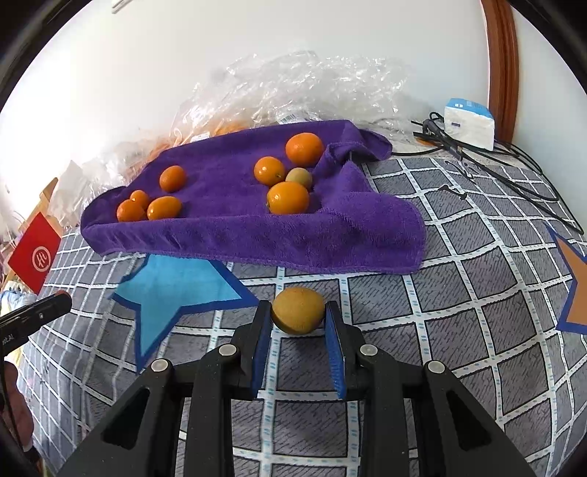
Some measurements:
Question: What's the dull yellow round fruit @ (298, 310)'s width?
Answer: roughly 2.6 centimeters

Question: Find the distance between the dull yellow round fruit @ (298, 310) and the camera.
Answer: roughly 10.8 centimeters

